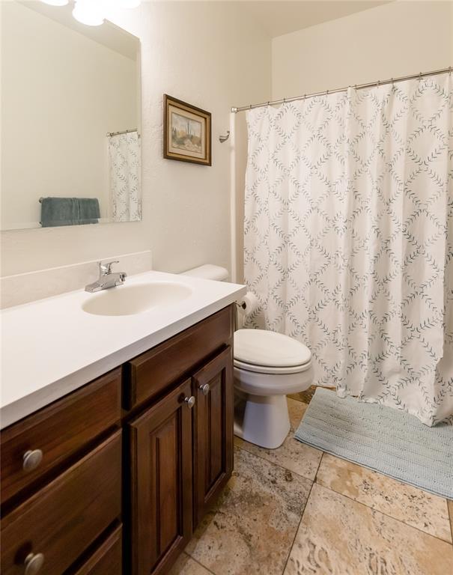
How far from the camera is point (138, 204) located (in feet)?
4.55

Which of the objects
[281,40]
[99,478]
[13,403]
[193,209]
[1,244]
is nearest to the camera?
[13,403]

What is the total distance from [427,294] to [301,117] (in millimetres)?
1193

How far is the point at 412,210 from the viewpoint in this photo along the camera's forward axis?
1643 millimetres

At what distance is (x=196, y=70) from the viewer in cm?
166

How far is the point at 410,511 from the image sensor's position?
121 cm

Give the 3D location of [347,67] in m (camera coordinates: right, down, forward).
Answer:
(0.84, -1.53, 2.22)

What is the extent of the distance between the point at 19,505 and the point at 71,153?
1.01m

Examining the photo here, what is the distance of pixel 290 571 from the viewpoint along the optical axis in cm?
101

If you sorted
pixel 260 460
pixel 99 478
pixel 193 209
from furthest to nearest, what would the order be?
pixel 193 209 > pixel 260 460 > pixel 99 478

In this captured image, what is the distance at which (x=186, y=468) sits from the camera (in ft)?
3.06

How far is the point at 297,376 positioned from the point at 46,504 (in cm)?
107

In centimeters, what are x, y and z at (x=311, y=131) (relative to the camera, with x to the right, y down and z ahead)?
(48, -89, 181)

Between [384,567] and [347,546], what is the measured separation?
0.38 feet

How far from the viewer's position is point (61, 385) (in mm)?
550

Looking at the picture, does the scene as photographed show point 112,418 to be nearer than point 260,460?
Yes

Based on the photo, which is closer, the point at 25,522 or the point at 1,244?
the point at 25,522

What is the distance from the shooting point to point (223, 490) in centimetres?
130

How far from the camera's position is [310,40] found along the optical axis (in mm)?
2303

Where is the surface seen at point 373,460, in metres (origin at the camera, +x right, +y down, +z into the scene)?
(0.67, 0.79, 1.46)

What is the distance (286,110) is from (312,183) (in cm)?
45

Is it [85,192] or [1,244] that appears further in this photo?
[85,192]

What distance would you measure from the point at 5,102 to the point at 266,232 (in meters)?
1.43
